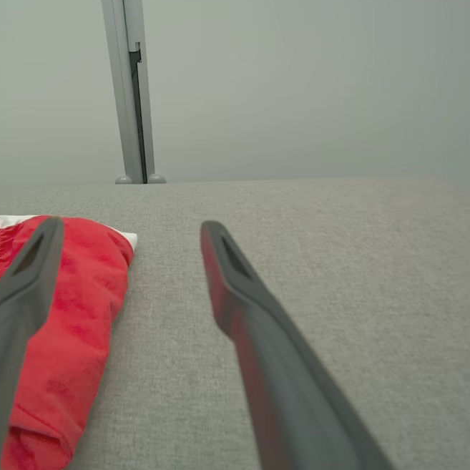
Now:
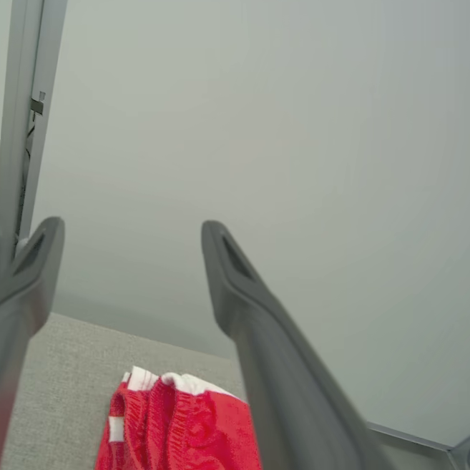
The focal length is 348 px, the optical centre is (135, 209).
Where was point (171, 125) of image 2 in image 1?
[246, 27]
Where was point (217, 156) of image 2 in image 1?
[294, 38]
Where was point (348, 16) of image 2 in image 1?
out of view
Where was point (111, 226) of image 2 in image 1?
[220, 137]
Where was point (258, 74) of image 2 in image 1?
out of view
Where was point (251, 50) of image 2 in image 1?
out of view
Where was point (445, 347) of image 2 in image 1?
out of view
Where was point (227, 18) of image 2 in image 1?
out of view
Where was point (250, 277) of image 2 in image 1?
on the gripper
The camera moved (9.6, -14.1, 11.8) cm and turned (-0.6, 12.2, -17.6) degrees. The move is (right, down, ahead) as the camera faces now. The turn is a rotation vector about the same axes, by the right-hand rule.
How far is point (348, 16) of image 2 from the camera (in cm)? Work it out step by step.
In image 1: out of view, so can't triangulate
Estimated depth ≈ 41.3 cm
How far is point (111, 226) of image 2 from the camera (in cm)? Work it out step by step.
In image 1: (220, 137)
Lens distortion: small
Corrected for the turn = (220, 137) rotated by (0.6, -12.2, 17.6) degrees = (163, 153)
Parallax in y = 153 − 226 = -73 px
Pixels from centre = 153 − 209 = -56 px
Depth = (focal length × move down − pixels from centre × move ahead) / parallax = (348 × (-14.1) − (-56) × 11.8) / (-73) = (-4906.8 − (-660.8)) / (-73) = -4246 / (-73) = 58.2 cm
